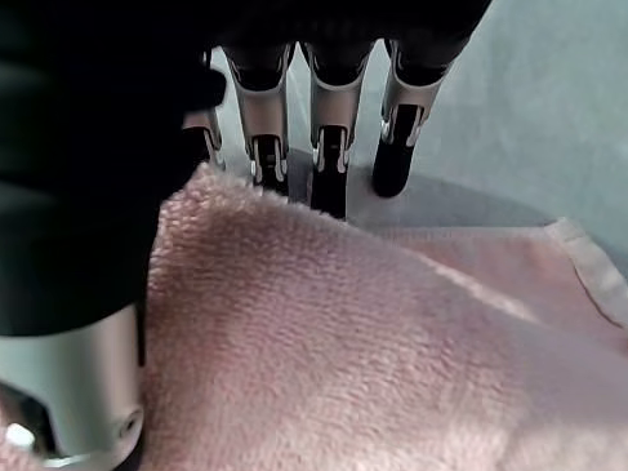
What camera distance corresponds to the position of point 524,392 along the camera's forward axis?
0.378 ft

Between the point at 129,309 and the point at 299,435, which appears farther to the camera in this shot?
the point at 299,435

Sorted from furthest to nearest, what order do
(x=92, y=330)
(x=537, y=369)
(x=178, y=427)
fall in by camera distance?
(x=537, y=369) → (x=178, y=427) → (x=92, y=330)

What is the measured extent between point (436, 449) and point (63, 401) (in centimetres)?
9.0

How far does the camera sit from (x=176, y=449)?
0.10 m

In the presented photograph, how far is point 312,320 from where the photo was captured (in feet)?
0.34

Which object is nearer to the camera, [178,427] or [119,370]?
[119,370]

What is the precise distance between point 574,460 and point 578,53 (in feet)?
0.53

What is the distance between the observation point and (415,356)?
0.10 metres

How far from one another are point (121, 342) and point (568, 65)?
0.20m

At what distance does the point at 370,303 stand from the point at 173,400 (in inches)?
2.15

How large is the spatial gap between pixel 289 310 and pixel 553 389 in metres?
0.08

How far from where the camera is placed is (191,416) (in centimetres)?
9.7

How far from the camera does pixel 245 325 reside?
10.2 cm

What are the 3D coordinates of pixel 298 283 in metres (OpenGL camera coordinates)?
(-0.004, -0.012, -0.103)

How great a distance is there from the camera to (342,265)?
10.3 cm

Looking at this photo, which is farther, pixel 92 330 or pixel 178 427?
pixel 178 427

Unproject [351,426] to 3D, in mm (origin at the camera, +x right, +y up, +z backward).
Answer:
(9, -48, -101)

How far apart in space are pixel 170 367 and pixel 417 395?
2.49 inches

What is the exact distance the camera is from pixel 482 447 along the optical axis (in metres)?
0.11

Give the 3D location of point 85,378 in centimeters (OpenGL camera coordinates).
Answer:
(-3.6, -2.2, -6.2)

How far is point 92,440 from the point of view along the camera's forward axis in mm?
68

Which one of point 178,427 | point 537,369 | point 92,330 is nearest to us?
point 92,330
